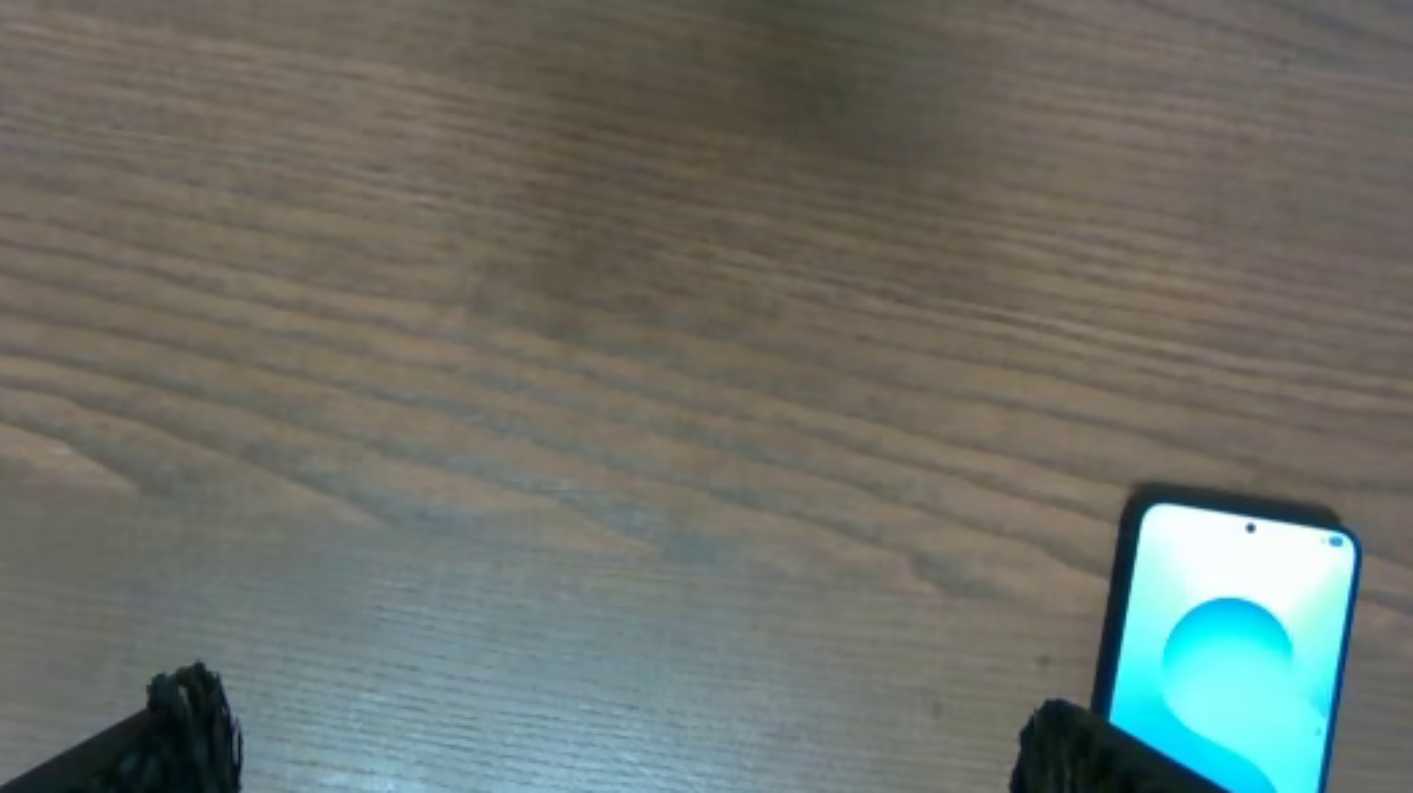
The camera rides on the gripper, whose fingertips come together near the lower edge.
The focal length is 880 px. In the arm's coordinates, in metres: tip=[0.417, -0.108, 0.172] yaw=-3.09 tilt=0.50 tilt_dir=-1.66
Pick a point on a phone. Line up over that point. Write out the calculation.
Phone: pixel (1238, 567)
Going straight down, the gripper lands at: (580, 574)
Gap right in the image ~ 0.207 m
Gap up in the image ~ 0.003 m
Image right, in the arm's axes = (cos(yaw), sin(yaw)) = (cos(-3.09), sin(-3.09)) = (-0.999, -0.052)
Image up, in the arm's axes = (-sin(yaw), cos(yaw)) = (0.052, -0.999)
Move = gap right * image right + gap up * image up = 0.207 * (-0.999, -0.052) + 0.003 * (0.052, -0.999) = (-0.207, -0.014) m
Goal = tip + move = (0.417, -0.108) + (-0.207, -0.014) = (0.210, -0.122) m
Length of the move = sqrt((-0.207)**2 + (-0.014)**2) = 0.207 m
Lined up already (within 0.02 m)? 0.207 >= 0.02, so no
